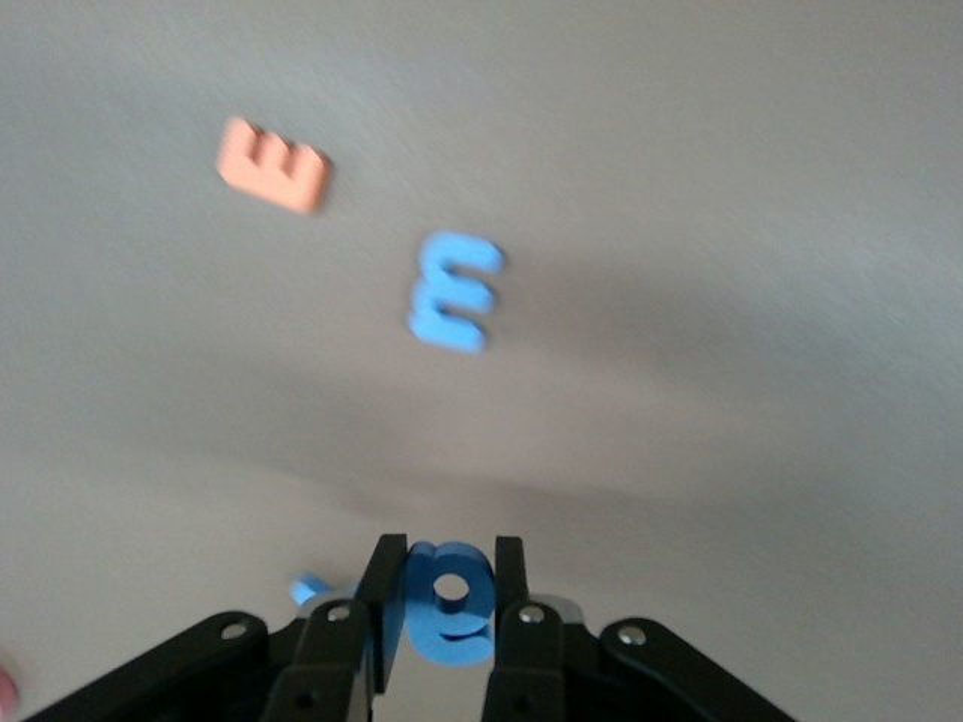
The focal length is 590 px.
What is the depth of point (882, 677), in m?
0.229
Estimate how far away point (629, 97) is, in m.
0.186
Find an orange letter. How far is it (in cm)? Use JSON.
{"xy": [259, 164], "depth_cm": 19.2}
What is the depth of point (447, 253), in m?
0.194
